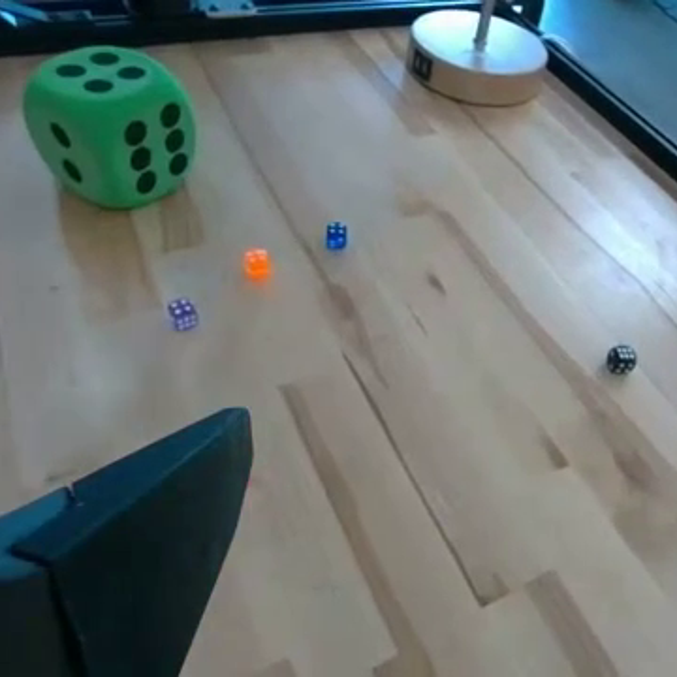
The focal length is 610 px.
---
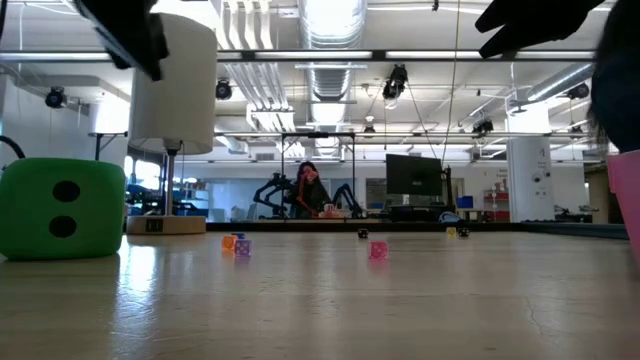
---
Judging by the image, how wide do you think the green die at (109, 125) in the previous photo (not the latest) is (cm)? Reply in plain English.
For the green die at (109, 125) in the previous photo (not the latest), the width is 10.4 centimetres.
